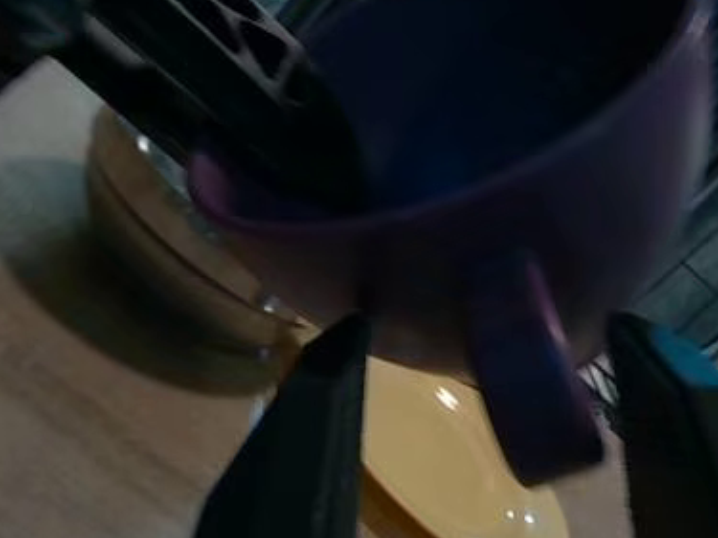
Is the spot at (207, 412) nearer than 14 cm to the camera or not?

No

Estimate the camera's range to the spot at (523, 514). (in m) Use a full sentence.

The spot at (523, 514) appears at a camera distance of 0.453 m.

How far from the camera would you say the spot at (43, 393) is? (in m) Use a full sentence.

Relative to the camera, the spot at (43, 393) sits at a depth of 0.267 m.

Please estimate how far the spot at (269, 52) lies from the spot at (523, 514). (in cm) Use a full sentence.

The direct distance between the spot at (269, 52) and the spot at (523, 514) works out to 36.4 cm.

